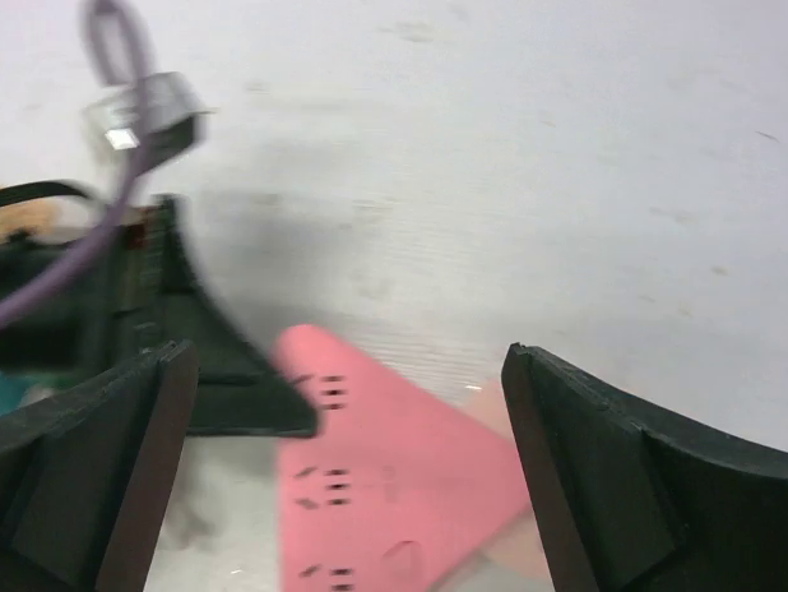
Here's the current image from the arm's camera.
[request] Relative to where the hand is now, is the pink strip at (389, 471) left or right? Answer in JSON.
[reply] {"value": "right"}
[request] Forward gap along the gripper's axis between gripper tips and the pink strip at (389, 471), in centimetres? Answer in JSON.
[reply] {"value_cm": 1.2}
